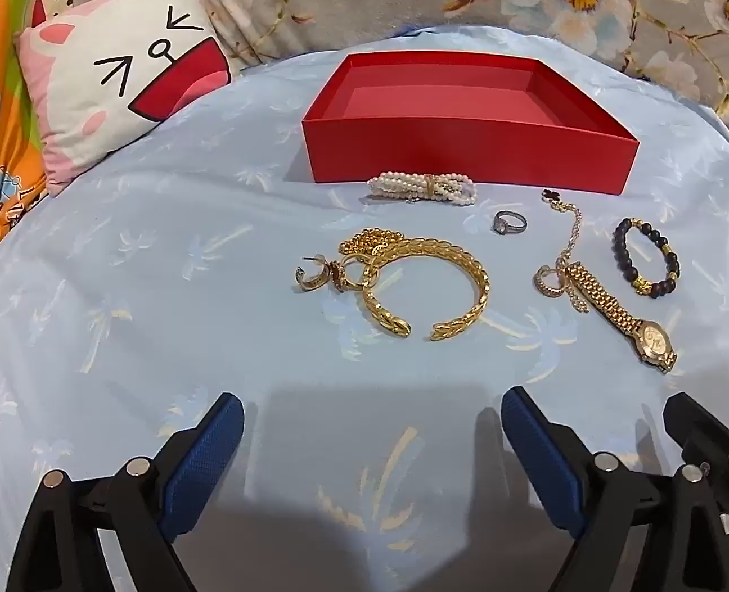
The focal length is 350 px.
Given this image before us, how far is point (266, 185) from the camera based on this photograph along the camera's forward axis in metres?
0.245

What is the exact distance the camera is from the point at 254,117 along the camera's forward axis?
0.360 m

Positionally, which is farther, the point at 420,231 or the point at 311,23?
the point at 311,23

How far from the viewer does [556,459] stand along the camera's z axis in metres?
0.072

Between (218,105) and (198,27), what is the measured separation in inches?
7.36

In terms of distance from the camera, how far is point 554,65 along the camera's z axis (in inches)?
14.08

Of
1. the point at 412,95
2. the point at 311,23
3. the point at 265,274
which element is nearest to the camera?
the point at 265,274

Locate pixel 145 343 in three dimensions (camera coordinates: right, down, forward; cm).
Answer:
(-11.6, 2.5, 15.6)

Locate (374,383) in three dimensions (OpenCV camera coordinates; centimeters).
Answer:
(0.4, 3.5, 13.5)

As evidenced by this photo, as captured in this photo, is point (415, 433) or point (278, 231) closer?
point (415, 433)

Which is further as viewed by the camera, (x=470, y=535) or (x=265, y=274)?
(x=265, y=274)

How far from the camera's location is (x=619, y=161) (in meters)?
0.187

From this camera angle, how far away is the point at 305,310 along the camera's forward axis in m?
0.163

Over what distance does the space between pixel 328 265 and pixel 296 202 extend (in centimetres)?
7.0

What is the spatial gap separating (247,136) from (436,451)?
33.8 cm

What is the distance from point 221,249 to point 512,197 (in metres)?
0.193

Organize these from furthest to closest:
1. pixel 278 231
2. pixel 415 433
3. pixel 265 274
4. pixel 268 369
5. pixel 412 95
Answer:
pixel 412 95, pixel 278 231, pixel 265 274, pixel 268 369, pixel 415 433

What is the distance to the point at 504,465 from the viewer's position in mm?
107

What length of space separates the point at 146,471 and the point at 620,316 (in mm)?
200

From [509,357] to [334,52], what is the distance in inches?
21.74

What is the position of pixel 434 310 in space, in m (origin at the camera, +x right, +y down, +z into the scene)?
(0.032, 0.007, 0.156)

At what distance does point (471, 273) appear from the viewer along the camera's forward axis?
168 millimetres

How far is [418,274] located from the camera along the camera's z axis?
17.2 centimetres
